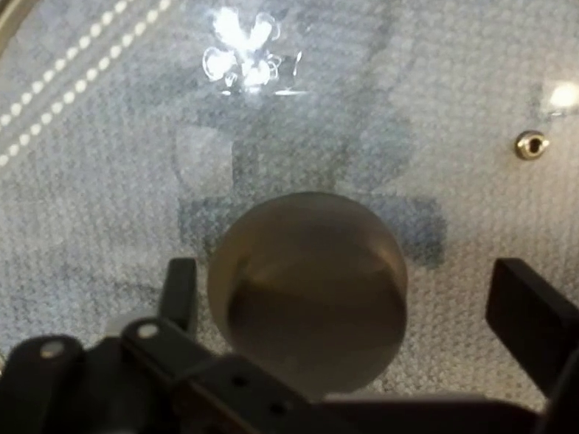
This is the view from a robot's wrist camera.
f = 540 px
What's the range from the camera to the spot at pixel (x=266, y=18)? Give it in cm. approximately 18.1 cm
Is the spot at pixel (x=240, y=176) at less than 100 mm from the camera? no
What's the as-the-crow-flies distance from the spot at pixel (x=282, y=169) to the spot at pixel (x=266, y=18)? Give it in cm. approximately 5.1 cm
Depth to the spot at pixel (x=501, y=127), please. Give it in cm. approximately 19.8 cm
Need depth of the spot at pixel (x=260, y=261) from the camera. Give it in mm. approximately 157 mm
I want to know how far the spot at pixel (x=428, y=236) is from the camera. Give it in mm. approximately 208 mm
